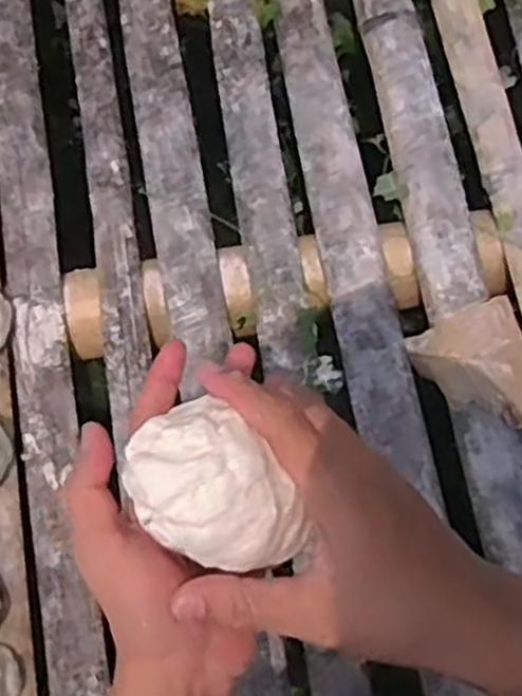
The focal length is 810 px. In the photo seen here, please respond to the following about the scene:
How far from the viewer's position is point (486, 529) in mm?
666

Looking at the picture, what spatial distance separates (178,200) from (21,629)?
375 mm

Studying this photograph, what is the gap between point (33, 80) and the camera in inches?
29.51

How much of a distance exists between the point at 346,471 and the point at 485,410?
332mm

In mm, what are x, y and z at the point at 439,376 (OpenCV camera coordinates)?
(149, 21, 691)

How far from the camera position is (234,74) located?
0.748 metres

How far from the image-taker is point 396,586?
369 millimetres

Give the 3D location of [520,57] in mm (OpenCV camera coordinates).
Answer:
(248, -280, 759)

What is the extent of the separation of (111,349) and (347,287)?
8.32 inches

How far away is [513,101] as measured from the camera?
0.753 m

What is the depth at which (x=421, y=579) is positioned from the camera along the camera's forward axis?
0.369 m

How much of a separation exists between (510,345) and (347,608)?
38.1 centimetres

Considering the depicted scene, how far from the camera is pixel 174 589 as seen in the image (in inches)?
15.01

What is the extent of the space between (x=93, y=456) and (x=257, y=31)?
0.515m

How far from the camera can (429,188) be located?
2.378 ft

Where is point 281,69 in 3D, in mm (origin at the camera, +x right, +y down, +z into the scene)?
(19, -269, 756)

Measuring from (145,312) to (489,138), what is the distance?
35.5cm

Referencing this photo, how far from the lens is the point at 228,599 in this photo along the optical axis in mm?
374
